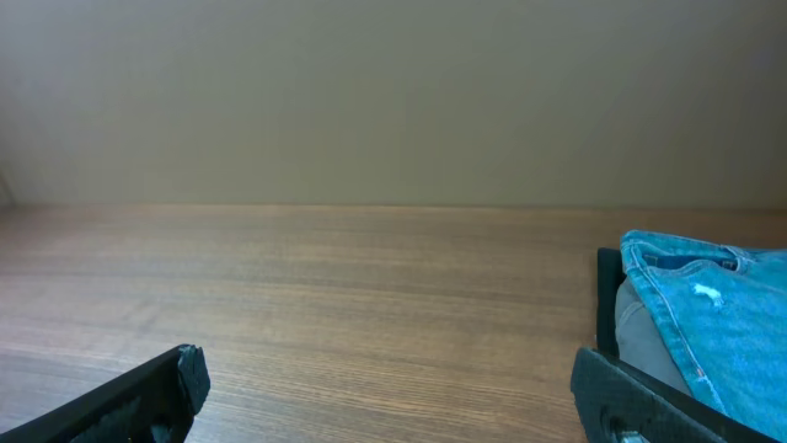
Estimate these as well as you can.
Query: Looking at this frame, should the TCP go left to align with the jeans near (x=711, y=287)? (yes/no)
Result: No
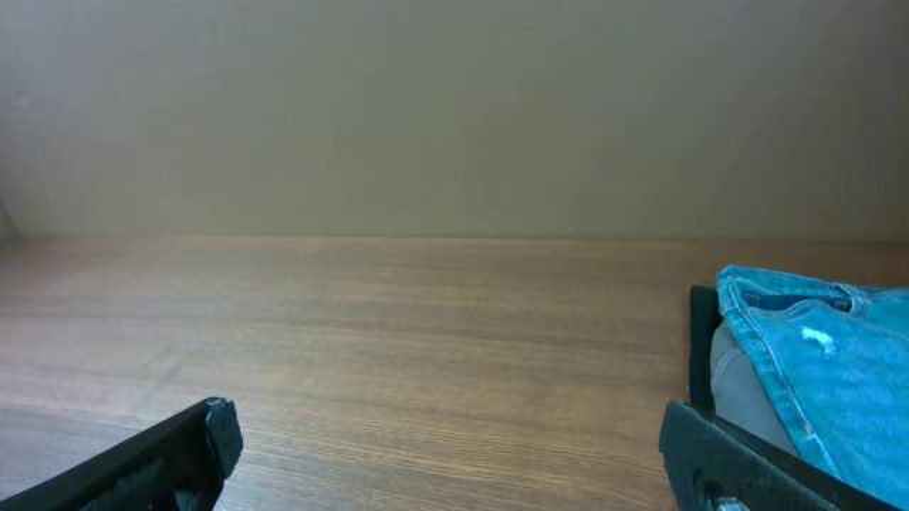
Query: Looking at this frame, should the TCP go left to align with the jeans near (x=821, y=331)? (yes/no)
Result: No
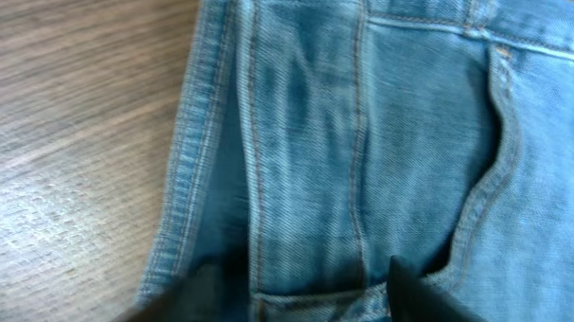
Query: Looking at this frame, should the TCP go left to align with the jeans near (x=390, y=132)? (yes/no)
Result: No
